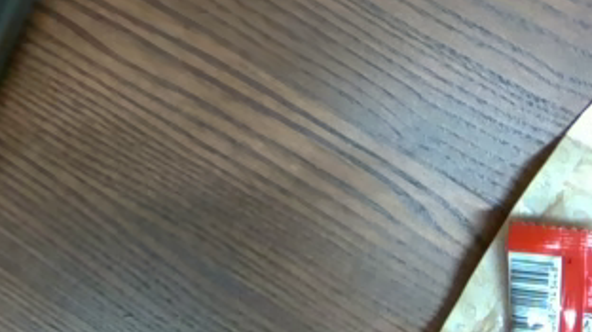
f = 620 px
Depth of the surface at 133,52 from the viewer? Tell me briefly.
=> It's about 221 mm away.
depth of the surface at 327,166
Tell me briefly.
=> About 225 mm from the camera.
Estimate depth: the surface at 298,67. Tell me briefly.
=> Around 222 mm.
